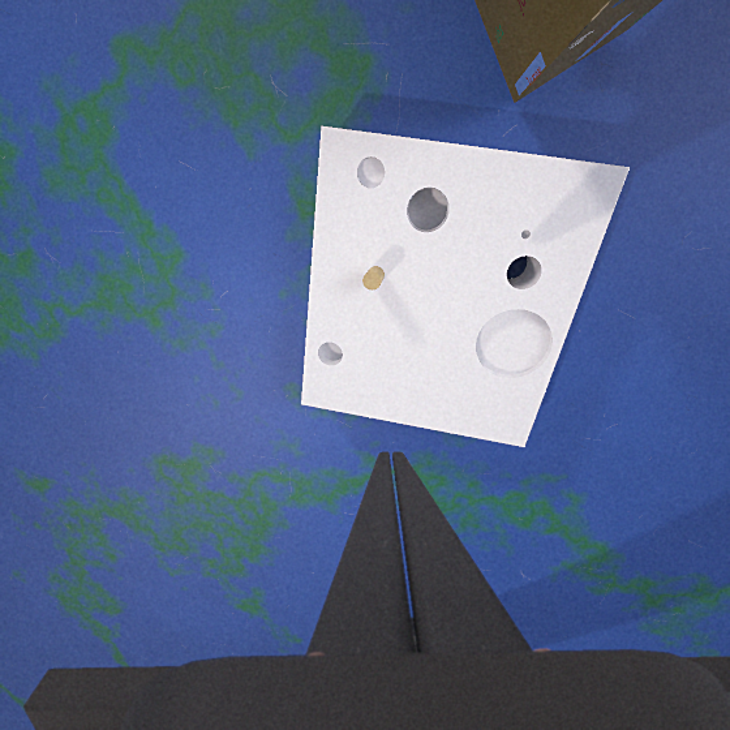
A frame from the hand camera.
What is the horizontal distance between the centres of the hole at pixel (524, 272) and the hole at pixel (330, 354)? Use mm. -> 115 millimeters.
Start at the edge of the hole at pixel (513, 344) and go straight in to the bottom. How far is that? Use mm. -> 5 millimeters.
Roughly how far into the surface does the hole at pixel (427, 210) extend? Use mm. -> 20 millimeters.
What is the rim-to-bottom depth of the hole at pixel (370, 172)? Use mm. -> 4 millimeters.
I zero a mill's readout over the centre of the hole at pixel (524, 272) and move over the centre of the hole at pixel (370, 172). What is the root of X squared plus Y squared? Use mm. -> 92 millimeters.
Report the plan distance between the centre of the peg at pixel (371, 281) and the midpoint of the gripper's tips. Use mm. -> 47 millimeters.
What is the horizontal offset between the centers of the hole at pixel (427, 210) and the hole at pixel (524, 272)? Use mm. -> 59 millimeters.
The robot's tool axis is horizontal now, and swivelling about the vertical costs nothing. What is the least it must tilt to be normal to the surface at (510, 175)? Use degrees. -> 90 deg.
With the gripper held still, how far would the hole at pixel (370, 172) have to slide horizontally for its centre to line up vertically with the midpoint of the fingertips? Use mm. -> 95 millimeters.
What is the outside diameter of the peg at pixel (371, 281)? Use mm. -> 9 millimeters.
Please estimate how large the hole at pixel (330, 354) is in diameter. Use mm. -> 15 millimeters.
